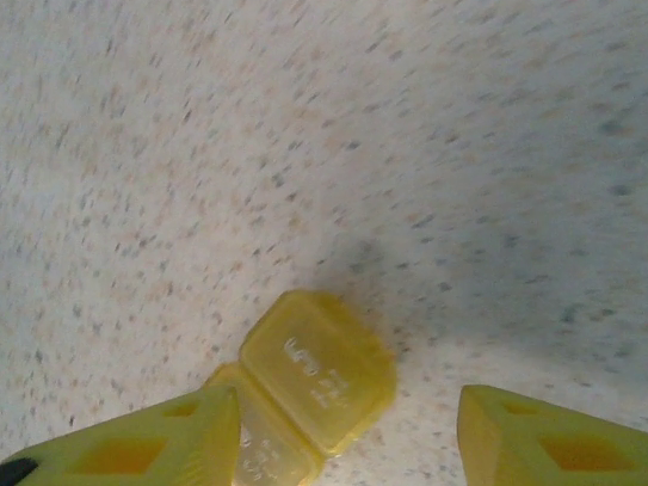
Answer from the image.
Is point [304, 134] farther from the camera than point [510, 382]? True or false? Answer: true
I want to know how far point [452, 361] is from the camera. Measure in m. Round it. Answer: 0.14
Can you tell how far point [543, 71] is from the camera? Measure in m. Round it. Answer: 0.13
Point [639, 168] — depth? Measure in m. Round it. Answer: 0.12
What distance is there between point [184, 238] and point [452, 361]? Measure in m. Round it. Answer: 0.10
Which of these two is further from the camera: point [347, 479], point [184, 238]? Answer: point [184, 238]
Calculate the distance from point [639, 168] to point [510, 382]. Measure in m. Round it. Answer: 0.07
